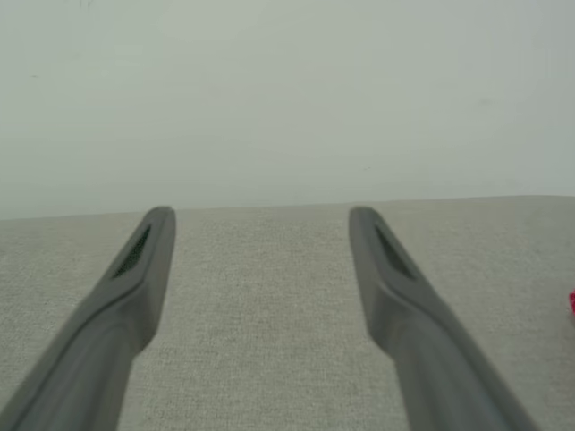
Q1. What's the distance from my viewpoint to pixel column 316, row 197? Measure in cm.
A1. 69.3

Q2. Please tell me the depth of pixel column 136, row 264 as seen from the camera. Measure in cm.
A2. 8.9

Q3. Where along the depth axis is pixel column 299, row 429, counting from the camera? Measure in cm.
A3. 24.6

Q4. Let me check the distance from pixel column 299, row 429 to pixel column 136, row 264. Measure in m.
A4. 0.193

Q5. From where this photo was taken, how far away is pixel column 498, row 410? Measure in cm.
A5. 6.4

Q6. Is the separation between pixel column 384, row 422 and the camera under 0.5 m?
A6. yes

